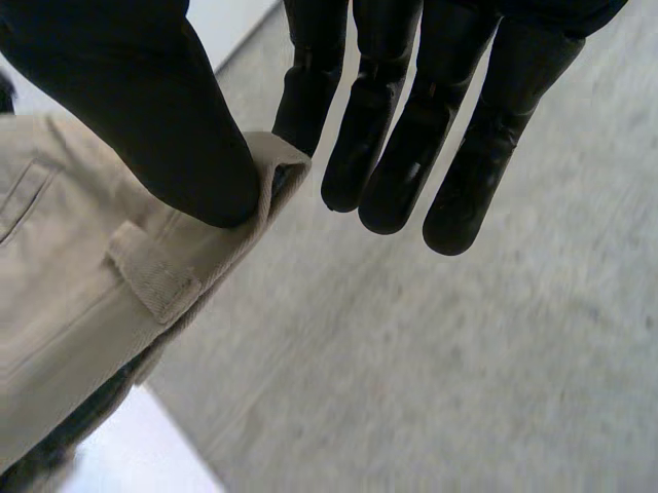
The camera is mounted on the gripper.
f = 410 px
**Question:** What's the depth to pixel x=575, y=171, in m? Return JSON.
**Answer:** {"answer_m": 0.628}

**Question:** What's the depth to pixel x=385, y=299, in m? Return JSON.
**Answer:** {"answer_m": 0.658}

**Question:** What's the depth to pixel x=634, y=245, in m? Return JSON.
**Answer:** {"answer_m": 0.571}

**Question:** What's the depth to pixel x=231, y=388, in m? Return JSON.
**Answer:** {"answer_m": 0.691}

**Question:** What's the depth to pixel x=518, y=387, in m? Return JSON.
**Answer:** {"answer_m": 0.561}

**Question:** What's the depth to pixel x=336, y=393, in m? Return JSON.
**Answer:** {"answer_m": 0.634}

